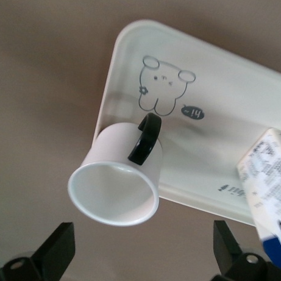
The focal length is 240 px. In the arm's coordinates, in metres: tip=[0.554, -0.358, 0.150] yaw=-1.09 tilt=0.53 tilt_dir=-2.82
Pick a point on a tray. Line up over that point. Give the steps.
Tray: at (238, 104)
Going straight down, the gripper lands at: (162, 118)
Gap right in the picture ≈ 0.087 m
Gap up in the picture ≈ 0.021 m
Picture right, in the arm's axes = (cos(yaw), sin(yaw)) = (cos(-1.09), sin(-1.09)) = (0.462, -0.887)
Picture up, in the arm's axes = (-sin(yaw), cos(yaw)) = (0.887, 0.462)
Move = gap right · picture right + gap up · picture up = 0.087 · (0.462, -0.887) + 0.021 · (0.887, 0.462) = (0.059, -0.067) m
New position = tip + move = (0.554, -0.358) + (0.059, -0.067) = (0.613, -0.425) m
Length of the move = √(0.059² + (-0.067)²) = 0.089 m
Lined up before moving (within 0.02 m)? 0.089 ≥ 0.02, so no
